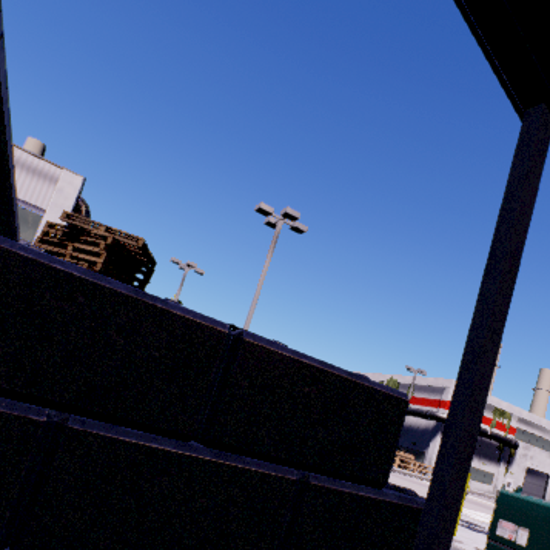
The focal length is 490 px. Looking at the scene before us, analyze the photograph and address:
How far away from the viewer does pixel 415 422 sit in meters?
53.6

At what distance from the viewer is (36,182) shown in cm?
2680

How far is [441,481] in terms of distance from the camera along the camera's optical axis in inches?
178

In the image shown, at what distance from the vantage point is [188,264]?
35868mm

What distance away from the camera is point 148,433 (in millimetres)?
3711

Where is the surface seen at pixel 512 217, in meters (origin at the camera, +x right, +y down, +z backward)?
(2.61, -0.60, -5.29)

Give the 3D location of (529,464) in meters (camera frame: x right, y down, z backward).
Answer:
(31.74, 23.60, -55.11)

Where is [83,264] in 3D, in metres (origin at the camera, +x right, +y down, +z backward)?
(-4.24, -0.10, -12.03)

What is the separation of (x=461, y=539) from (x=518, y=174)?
626 centimetres

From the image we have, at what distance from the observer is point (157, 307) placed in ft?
12.5

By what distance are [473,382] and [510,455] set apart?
195 feet

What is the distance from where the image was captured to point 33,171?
26820 mm

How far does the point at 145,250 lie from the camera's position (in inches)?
517

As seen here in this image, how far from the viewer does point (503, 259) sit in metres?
5.14
